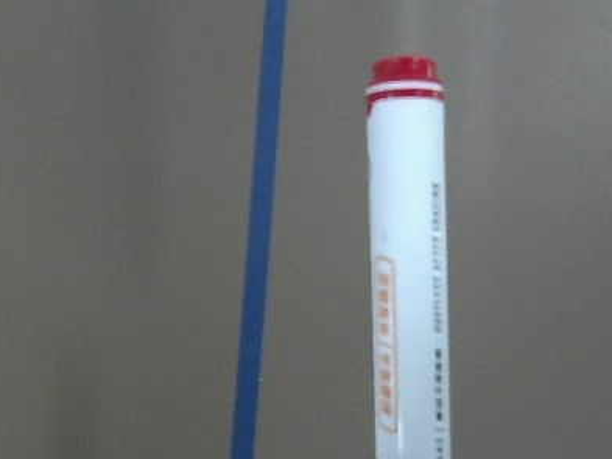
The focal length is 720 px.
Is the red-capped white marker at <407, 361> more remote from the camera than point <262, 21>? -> no
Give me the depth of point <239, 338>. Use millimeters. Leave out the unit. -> 333
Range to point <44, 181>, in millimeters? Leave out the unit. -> 341
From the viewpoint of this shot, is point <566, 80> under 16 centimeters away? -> no
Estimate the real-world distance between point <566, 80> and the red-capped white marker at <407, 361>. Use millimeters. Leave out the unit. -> 261
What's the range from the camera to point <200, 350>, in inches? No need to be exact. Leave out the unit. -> 13
